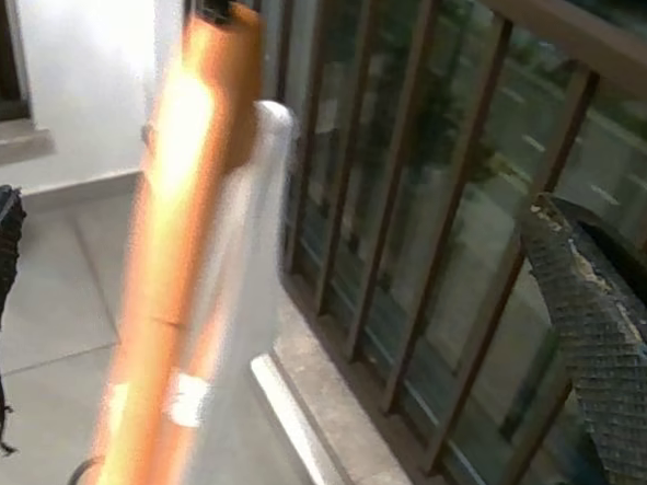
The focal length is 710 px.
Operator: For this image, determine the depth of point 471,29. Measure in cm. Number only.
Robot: 85.3
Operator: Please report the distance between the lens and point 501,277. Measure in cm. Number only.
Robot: 92.4
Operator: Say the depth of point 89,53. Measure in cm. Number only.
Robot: 183.4
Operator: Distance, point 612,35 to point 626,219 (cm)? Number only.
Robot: 18.7
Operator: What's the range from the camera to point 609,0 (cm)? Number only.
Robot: 69.9
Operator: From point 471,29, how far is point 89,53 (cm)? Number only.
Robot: 129.1
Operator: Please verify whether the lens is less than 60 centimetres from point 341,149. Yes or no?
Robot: No.
